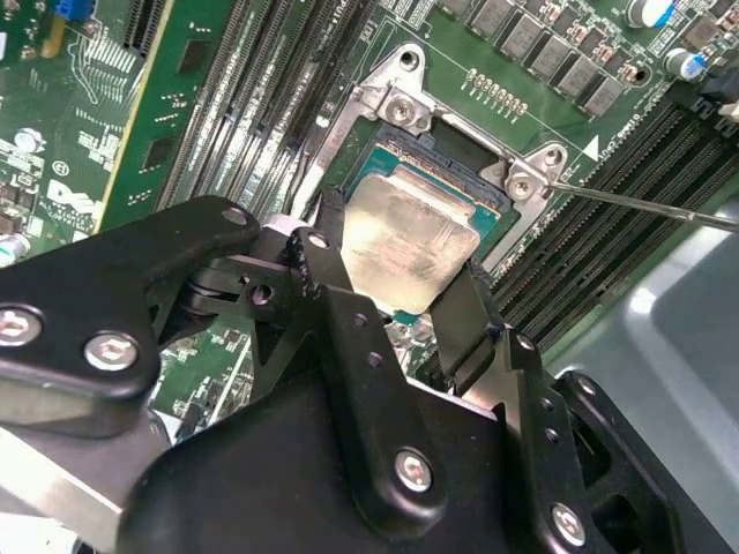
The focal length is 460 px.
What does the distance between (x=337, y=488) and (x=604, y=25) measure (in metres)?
0.138

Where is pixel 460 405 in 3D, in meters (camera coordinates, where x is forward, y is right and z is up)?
(0.091, 0.018, -0.026)

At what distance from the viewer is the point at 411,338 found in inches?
7.32

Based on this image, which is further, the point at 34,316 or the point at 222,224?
the point at 222,224

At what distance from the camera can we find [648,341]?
163mm

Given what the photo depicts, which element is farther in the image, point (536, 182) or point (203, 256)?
point (536, 182)

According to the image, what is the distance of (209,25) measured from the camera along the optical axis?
0.386 ft

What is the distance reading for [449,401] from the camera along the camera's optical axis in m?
0.090

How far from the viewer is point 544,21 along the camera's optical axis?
12.6cm

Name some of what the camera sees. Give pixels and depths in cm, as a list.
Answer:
- cpu [411,244]: 14.3 cm

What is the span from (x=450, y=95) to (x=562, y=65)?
33mm

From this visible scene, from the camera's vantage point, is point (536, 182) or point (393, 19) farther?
point (536, 182)

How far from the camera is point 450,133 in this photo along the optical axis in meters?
0.142

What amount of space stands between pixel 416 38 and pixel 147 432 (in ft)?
0.394

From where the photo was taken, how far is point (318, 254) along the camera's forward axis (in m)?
0.108

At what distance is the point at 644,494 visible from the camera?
0.088m

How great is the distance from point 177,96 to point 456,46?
79 mm

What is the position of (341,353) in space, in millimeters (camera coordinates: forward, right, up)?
(77, -4, -13)
